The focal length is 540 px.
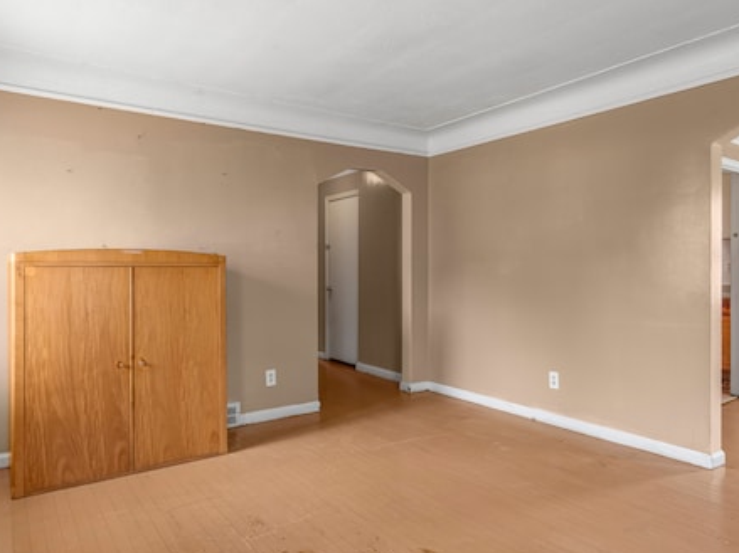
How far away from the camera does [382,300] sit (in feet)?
19.8

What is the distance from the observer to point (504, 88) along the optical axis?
3.83 metres

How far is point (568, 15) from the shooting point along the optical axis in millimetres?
2711

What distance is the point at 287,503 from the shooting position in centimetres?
277

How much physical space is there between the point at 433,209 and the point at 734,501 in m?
3.33

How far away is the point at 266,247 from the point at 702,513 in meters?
3.29

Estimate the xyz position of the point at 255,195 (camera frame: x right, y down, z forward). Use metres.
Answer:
(-0.88, -0.62, 4.23)

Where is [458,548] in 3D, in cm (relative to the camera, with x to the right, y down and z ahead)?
(39, 118, 230)

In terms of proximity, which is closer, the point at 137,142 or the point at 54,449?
the point at 54,449

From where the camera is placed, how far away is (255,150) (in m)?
4.24

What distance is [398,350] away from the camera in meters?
5.79

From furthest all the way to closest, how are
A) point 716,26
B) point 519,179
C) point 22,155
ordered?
point 519,179, point 22,155, point 716,26

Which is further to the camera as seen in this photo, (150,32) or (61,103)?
(61,103)

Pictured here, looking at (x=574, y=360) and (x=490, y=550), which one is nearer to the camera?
(x=490, y=550)

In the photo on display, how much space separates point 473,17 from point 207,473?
9.55 ft

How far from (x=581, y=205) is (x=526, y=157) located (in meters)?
0.66

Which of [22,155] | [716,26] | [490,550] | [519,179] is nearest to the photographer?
[490,550]

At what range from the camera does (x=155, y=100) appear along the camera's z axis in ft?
12.4

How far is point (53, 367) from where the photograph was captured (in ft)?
9.73

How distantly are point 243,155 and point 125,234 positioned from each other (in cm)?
106

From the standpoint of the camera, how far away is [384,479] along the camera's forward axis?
3.07 meters

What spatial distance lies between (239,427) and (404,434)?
1.26m

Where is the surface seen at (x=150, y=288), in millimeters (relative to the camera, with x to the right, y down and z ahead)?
(-1311, 74, 3278)
